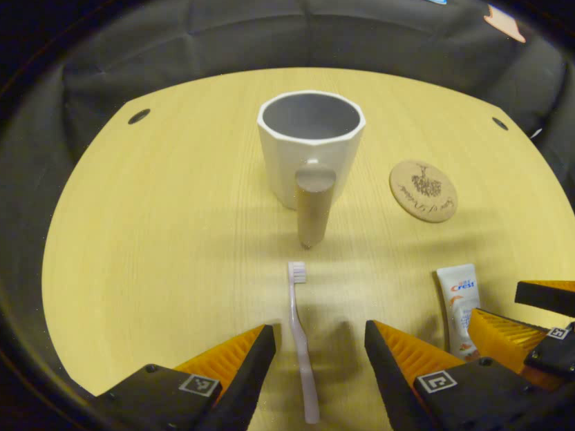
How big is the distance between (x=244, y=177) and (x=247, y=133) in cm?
8.8

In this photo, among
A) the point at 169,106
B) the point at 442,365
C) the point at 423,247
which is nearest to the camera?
the point at 442,365

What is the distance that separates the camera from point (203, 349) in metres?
0.154

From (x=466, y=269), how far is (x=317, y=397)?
0.668 ft

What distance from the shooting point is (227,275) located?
0.188 meters

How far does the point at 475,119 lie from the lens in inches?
12.81

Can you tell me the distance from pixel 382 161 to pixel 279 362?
270 mm

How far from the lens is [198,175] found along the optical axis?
24.9 cm

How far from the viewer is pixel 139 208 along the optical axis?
0.230m

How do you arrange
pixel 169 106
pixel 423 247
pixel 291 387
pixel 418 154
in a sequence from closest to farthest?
pixel 291 387 < pixel 423 247 < pixel 418 154 < pixel 169 106

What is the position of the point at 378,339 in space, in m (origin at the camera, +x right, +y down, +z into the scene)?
(0.051, 0.081, 0.100)

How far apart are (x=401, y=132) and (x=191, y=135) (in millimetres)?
312

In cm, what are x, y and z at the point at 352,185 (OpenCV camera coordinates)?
(7.0, -3.8, 23.0)

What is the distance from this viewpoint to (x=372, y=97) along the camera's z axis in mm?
327

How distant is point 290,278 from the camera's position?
18.3 centimetres

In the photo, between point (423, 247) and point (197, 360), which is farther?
point (423, 247)

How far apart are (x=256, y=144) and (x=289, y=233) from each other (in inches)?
5.62

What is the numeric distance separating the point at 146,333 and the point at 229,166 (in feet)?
0.756

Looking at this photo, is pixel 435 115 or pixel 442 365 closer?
pixel 442 365

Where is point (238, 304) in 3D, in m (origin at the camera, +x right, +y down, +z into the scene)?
(-0.045, 0.087, 0.174)

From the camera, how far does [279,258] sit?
0.194m

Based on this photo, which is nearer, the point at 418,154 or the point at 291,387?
the point at 291,387

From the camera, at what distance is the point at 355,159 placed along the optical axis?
9.72 inches
